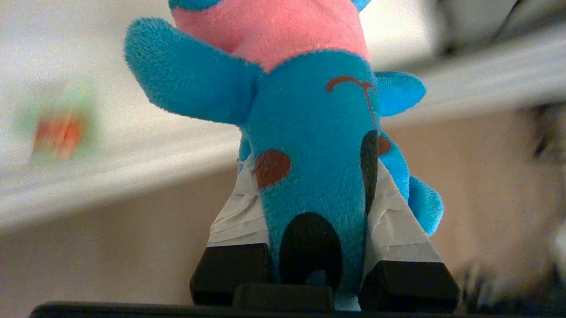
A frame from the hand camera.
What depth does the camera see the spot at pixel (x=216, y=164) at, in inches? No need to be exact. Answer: About 28 inches.
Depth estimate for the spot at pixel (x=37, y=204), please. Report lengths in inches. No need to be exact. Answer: 21 inches.
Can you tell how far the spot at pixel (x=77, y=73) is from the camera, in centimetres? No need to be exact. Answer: It's 52 centimetres away.
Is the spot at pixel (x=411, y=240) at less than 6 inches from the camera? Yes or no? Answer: Yes
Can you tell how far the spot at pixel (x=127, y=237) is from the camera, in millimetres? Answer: Roughly 662 millimetres from the viewpoint.
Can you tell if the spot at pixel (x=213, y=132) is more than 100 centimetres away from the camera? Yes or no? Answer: No
